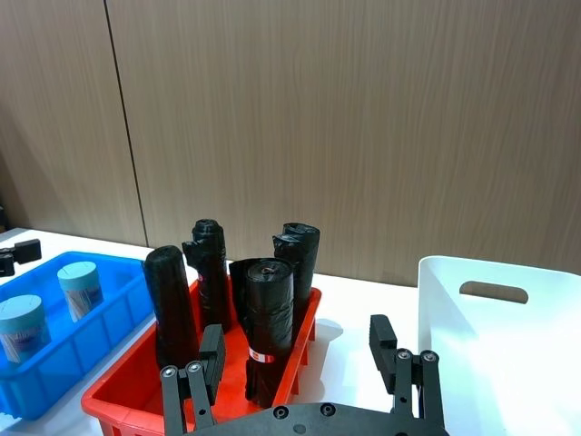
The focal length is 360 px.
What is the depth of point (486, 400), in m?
0.393
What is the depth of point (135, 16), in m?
0.594
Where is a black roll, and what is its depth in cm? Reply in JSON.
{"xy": [164, 270], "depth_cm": 36.0}
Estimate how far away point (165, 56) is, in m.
0.604
